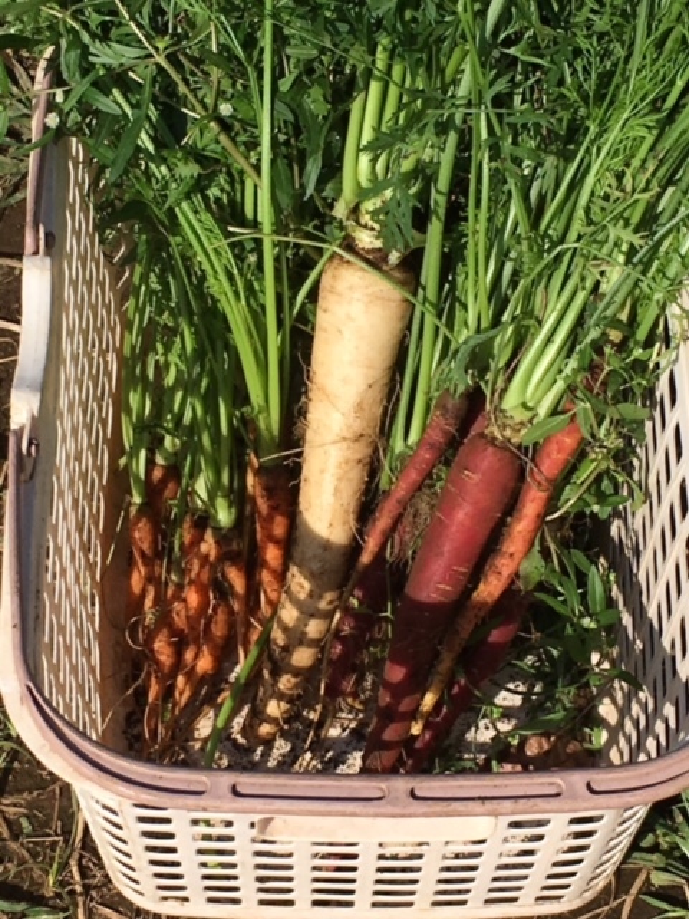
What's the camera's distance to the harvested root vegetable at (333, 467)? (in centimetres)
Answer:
93.7 cm
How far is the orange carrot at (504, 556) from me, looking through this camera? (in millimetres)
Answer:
904 mm
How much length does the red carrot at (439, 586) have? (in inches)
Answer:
7.1 in
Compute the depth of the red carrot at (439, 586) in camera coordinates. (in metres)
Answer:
0.913 m
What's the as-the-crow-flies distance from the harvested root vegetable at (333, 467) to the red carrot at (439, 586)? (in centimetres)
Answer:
8.6 cm
